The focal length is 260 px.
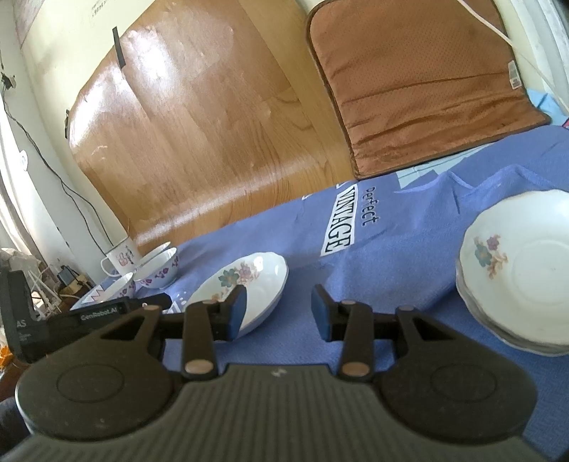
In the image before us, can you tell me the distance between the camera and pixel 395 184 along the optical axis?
310 mm

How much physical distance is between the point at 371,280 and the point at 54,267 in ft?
3.697

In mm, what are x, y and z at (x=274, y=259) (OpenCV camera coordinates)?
(-1, 31, 253)

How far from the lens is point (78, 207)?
0.748 metres

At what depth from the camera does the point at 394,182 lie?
0.317 metres

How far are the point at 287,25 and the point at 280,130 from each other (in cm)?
20.5

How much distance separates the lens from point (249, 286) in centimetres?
26.2

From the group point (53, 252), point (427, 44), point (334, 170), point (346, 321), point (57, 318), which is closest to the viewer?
point (346, 321)

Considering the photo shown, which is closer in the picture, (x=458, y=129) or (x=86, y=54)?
(x=458, y=129)

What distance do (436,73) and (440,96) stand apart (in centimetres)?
4.1

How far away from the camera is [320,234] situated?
11.76 inches

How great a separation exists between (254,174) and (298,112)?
161mm

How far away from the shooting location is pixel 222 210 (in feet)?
1.939

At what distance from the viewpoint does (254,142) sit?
0.510m

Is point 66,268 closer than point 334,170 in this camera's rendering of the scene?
No

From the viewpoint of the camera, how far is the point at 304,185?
500mm

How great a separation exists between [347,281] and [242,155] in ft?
1.332

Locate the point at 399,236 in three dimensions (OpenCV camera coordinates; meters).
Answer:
(0.103, 0.008, 0.204)

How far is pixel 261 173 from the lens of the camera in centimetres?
53.7

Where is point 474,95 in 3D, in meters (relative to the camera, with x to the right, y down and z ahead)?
(0.341, -0.226, 0.314)

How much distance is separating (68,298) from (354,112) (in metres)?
0.980

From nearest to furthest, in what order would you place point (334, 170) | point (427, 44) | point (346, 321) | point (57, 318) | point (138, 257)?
point (346, 321)
point (57, 318)
point (427, 44)
point (334, 170)
point (138, 257)

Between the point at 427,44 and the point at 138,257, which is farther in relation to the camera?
the point at 138,257
